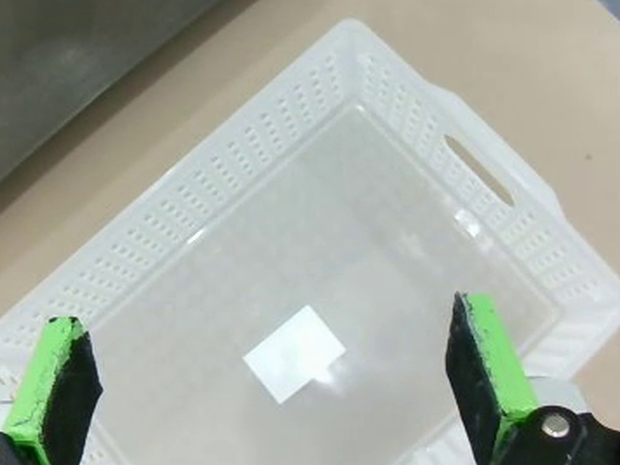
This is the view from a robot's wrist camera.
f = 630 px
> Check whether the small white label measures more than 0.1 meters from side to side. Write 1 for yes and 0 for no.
0
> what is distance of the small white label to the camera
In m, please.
0.363
